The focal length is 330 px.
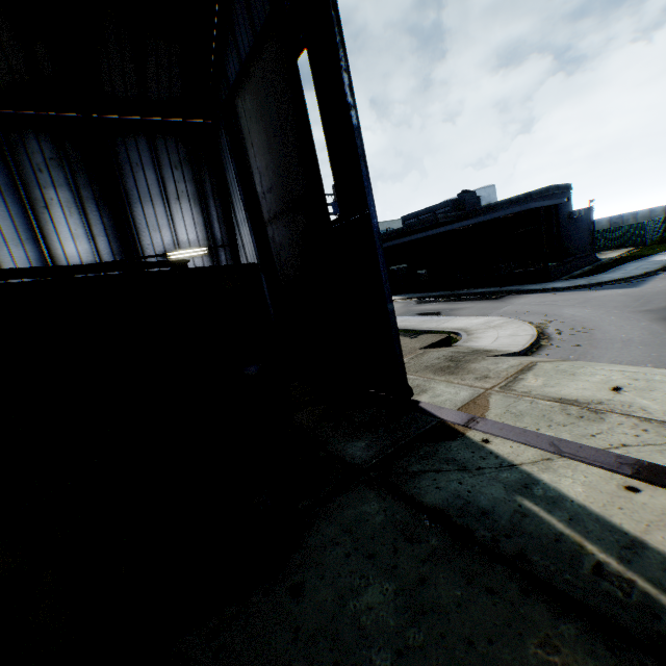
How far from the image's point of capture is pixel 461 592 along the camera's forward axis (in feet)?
12.6

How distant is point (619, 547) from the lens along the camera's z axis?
3.95 metres

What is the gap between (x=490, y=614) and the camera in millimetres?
3559

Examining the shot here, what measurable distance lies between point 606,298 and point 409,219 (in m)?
23.8

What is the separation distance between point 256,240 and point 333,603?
449 inches

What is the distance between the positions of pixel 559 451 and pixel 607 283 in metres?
21.0

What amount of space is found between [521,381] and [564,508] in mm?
4630

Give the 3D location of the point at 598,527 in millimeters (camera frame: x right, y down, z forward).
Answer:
(3406, 2486, 4266)

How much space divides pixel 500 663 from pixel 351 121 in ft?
30.1

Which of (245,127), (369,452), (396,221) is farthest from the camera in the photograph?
(396,221)

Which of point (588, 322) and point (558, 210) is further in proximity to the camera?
point (558, 210)

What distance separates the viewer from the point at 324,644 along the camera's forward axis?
143 inches

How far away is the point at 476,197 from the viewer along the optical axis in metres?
34.3

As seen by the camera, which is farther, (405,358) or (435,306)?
(435,306)

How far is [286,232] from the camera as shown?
11.3m

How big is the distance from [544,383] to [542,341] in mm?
5925

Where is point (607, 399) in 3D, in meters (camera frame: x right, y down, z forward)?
(5.84, 1.41, 7.09)

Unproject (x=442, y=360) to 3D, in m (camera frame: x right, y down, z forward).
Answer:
(3.86, 0.97, 11.71)

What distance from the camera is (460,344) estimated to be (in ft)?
48.2

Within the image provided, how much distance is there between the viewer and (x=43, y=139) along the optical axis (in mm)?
11180

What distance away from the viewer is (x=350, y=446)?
7469 millimetres

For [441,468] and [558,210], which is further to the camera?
[558,210]

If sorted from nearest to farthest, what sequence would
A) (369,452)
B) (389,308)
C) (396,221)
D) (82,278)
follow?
(82,278)
(369,452)
(389,308)
(396,221)
